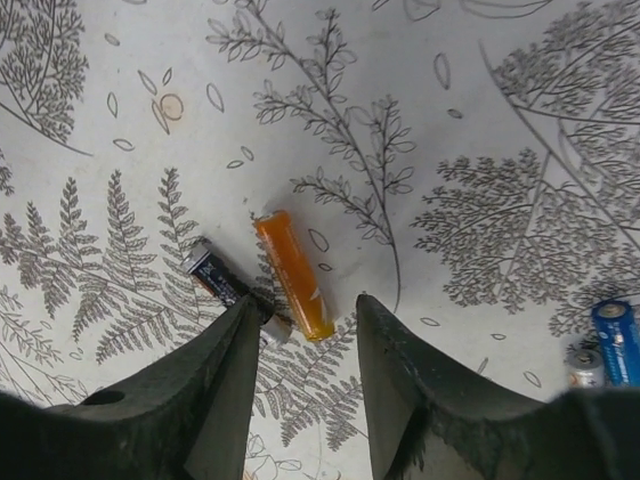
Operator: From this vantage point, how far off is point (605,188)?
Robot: about 13.0 cm
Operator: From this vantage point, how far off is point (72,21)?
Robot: about 13.9 cm
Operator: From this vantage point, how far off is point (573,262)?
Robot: about 14.0 cm
